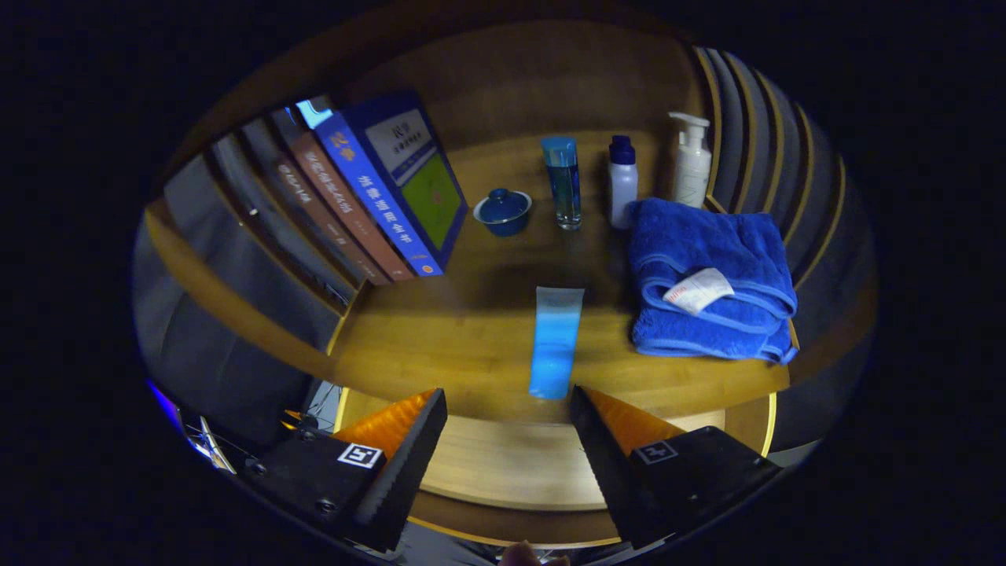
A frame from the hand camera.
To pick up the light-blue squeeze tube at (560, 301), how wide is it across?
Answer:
3.9 cm or so.
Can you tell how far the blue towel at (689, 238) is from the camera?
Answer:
Roughly 18.3 cm from the viewpoint.
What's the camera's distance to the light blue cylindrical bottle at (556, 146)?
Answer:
22.5 cm or so.
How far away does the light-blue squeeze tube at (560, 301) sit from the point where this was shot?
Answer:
Approximately 27.1 cm.
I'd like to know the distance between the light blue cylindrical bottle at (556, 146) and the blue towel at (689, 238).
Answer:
roughly 16.8 cm
